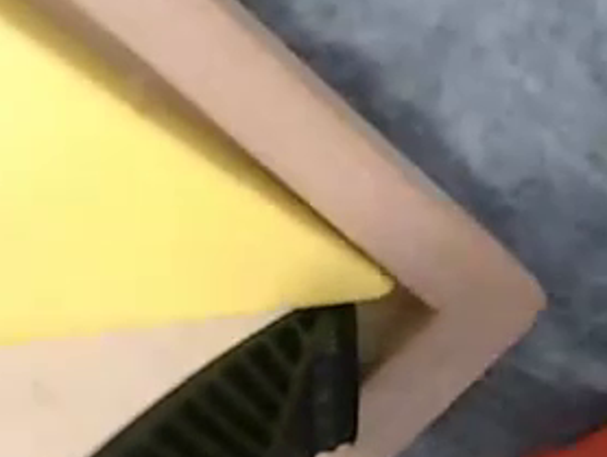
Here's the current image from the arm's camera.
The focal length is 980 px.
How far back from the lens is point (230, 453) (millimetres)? 103
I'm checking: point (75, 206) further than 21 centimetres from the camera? No
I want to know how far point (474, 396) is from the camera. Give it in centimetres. 13.0
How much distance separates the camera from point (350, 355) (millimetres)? 121
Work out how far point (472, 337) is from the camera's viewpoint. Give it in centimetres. 11.9
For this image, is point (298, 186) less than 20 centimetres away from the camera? Yes
